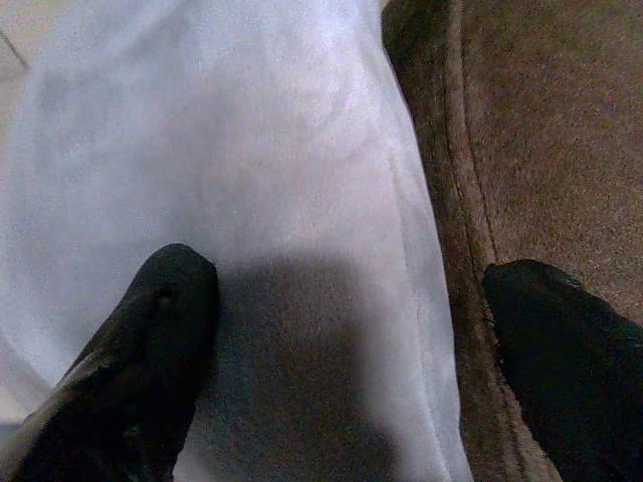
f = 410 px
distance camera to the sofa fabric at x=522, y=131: 13.3 cm.
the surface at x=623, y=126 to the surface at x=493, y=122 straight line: 4.0 cm.
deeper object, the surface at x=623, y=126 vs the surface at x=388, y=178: The surface at x=623, y=126.
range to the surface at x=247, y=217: 9.8 cm.
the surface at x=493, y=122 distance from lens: 13.4 cm.
